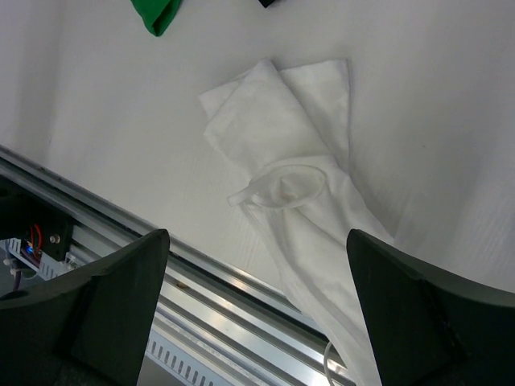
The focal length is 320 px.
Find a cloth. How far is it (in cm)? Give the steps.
Pixel: (278, 126)
Opposite edges: (265, 60), (343, 360)
Apparent size = √((343 - 265)² + (360 - 60)²) = 310 px
Physical size ≈ 27.0 cm
Distance from the camera = focal length × physical size / apparent size = 320 × 27.0 / 310 = 27.9 cm
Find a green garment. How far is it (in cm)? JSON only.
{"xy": [158, 14], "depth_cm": 33.1}
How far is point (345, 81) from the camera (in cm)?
27.1
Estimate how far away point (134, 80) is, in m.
0.371
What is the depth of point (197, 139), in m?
0.340
